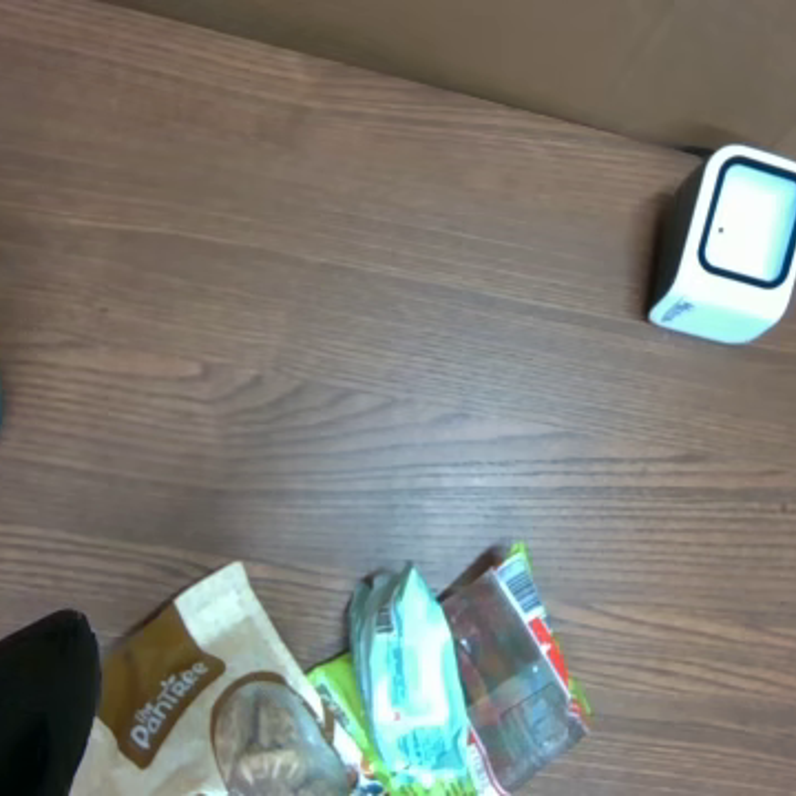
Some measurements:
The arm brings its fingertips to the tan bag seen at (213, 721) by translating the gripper 0.14 m left, 0.27 m down and 0.21 m forward.
